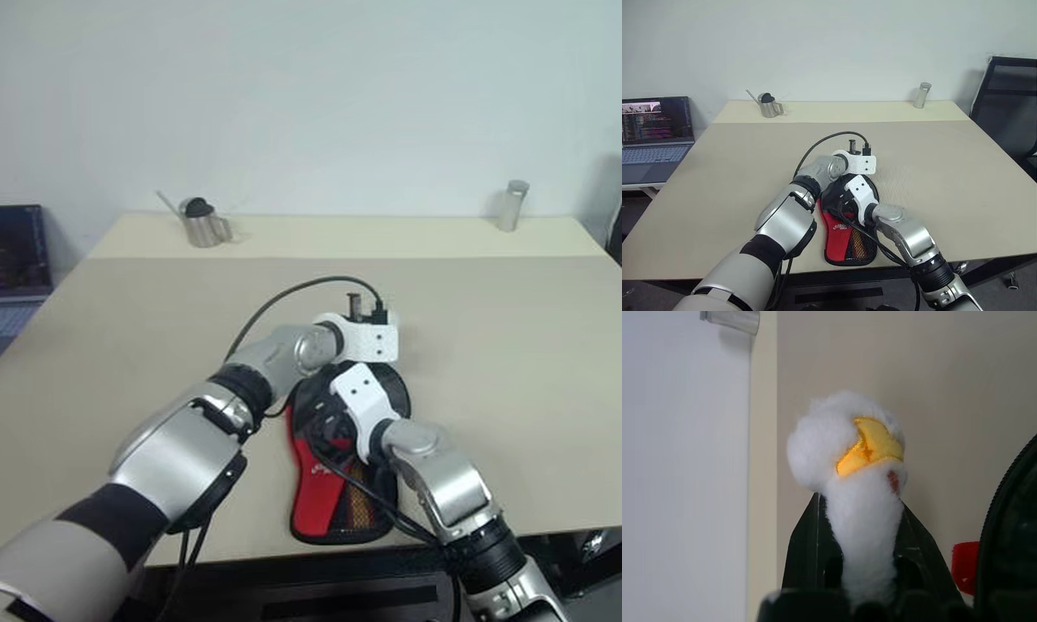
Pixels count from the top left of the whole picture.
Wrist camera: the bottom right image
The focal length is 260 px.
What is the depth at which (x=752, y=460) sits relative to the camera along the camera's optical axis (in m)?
0.566

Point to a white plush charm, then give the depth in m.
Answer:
(845, 449), 0.066 m

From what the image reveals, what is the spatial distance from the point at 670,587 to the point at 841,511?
1.943 feet

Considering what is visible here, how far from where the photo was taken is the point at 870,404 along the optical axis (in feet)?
0.262

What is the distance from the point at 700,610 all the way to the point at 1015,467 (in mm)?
615

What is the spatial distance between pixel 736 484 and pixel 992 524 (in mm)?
561

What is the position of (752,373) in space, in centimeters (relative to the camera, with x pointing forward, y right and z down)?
(60.3, -18.1, -22.1)

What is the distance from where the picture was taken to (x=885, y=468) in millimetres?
64

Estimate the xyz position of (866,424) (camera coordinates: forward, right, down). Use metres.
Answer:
(0.071, 0.010, -0.012)

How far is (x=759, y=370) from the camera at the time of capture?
1.813ft

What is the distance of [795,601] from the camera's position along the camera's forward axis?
51mm

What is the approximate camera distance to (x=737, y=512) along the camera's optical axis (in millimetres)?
572

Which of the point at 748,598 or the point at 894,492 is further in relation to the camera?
the point at 748,598

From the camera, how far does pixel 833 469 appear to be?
0.067 metres

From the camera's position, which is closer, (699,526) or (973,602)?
(973,602)

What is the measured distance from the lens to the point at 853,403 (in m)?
0.079

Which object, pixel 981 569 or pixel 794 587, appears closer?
pixel 794 587

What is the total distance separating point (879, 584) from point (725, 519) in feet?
1.847

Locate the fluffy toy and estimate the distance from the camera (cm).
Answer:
[848,498], 6.1 cm
